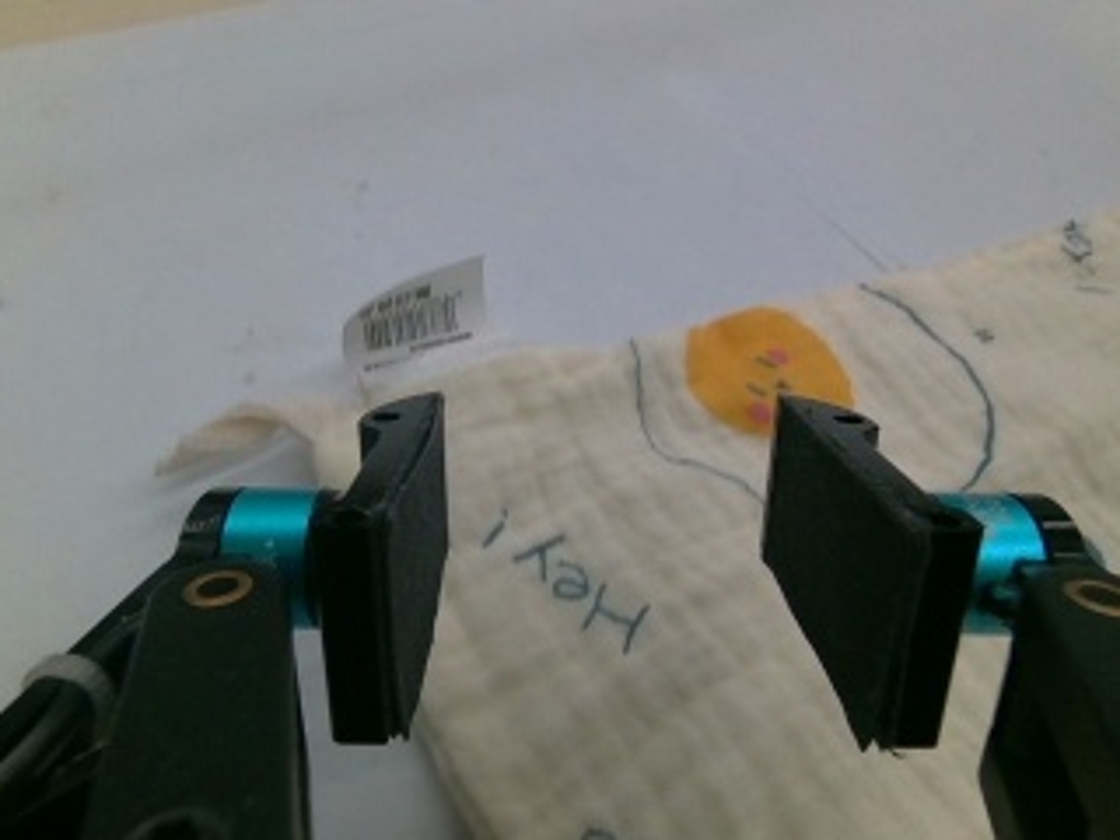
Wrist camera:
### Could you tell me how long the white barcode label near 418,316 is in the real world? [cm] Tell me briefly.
Around 3.3 centimetres long.

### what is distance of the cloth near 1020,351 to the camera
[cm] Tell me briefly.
About 18.1 centimetres.

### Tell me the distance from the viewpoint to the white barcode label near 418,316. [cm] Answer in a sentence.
I'd estimate 16.7 centimetres.

